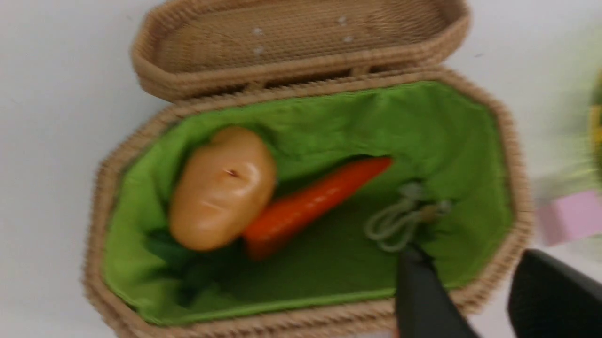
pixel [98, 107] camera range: 16 inches.
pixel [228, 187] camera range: 11 inches.
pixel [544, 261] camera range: 4 inches.
